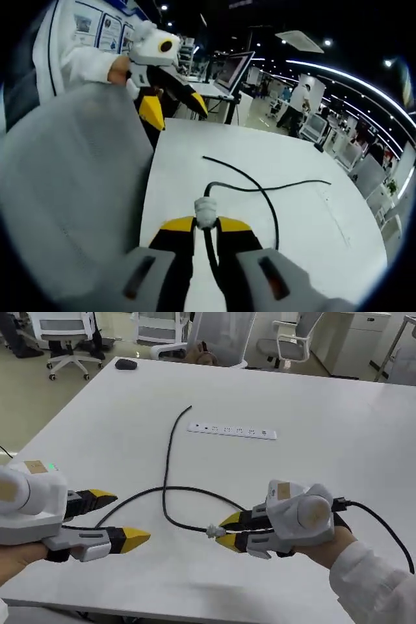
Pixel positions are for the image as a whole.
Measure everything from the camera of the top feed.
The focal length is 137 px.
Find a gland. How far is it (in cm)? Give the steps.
Location: (206, 212)
Edge pixels: (195, 213), (217, 212)
Size in pixels = √((217 − 195)² + (213 − 212)²) = 22 px
True size ≈ 2.0 cm
Distance from the camera = focal length × true size / size in pixels = 137 × 2.0 / 22 = 12.5 cm
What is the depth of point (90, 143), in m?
0.17
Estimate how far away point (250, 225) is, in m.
0.26
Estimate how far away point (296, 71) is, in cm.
424.5
